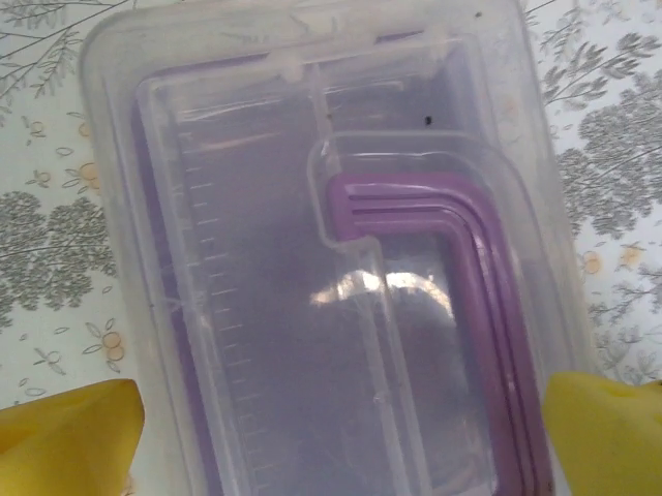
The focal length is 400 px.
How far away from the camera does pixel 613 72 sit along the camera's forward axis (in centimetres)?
27.0

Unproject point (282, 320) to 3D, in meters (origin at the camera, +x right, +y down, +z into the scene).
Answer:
(-0.030, 0.043, 0.238)

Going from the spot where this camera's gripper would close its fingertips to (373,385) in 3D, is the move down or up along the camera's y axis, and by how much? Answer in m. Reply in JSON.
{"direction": "down", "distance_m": 0.049}

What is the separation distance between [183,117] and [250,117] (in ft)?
0.127

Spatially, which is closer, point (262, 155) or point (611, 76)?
point (262, 155)

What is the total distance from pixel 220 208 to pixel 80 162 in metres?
0.083

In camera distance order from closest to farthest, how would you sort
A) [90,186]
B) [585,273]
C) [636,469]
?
[636,469]
[90,186]
[585,273]

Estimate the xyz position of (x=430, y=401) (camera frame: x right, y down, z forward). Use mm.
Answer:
(59, 94, 247)

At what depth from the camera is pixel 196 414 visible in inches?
9.06

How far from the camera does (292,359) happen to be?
0.780 feet

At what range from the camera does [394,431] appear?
0.798 ft

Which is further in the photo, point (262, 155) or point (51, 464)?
point (262, 155)

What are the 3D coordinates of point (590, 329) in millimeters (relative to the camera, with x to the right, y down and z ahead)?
(168, 53, 262)

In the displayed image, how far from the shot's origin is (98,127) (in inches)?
8.99

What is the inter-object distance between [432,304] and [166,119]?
0.194 m

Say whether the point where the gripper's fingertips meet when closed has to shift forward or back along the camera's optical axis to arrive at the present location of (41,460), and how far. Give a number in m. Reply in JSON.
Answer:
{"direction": "back", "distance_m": 0.029}

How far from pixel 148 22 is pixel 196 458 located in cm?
25.5

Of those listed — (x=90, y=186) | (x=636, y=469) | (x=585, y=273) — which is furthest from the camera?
(x=585, y=273)

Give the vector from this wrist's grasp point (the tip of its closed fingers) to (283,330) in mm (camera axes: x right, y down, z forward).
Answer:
(-32, 14, 144)

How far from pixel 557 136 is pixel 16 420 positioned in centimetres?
29.9

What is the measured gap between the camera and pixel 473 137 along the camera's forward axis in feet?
0.840

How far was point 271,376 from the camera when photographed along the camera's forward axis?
9.29 inches

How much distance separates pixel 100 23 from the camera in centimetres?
23.0

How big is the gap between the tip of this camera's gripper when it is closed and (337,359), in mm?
150

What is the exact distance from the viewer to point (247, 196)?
23.8cm

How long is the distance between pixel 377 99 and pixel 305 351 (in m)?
0.160
